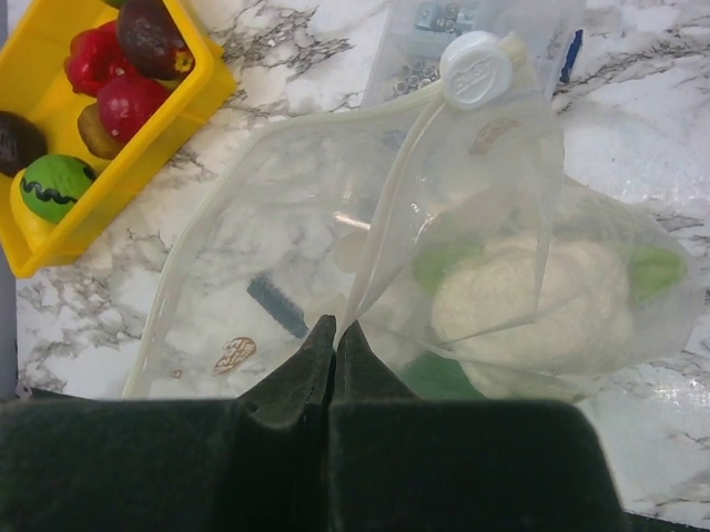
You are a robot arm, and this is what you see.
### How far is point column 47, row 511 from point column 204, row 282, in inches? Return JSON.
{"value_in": 19.2}

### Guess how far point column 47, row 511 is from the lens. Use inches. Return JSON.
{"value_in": 1.1}

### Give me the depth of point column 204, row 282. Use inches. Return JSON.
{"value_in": 19.4}

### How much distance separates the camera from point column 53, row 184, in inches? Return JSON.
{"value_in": 18.3}

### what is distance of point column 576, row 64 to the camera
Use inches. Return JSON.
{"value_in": 12.4}

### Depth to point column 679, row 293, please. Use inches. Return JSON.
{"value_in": 11.5}

